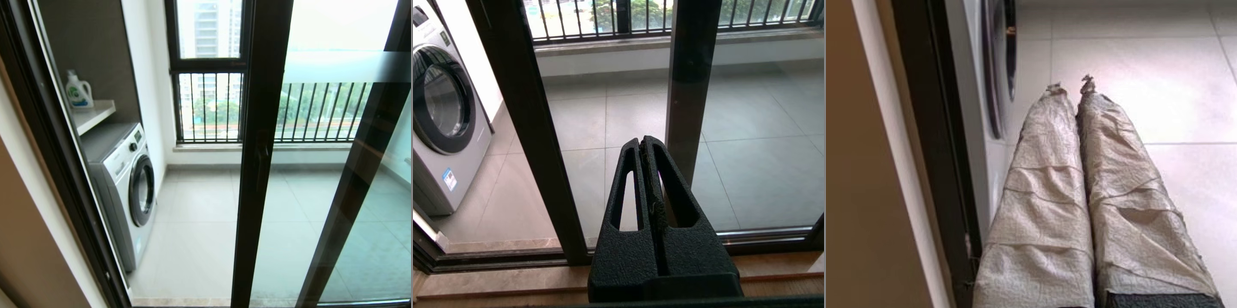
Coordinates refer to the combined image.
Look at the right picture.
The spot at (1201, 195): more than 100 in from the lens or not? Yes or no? No.
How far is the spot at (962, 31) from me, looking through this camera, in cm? 100.4 cm.
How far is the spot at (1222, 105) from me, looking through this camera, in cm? 198.0 cm.
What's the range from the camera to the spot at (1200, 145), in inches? 72.4 in.
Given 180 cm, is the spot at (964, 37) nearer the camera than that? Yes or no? Yes.
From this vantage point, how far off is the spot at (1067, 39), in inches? 90.9 in.
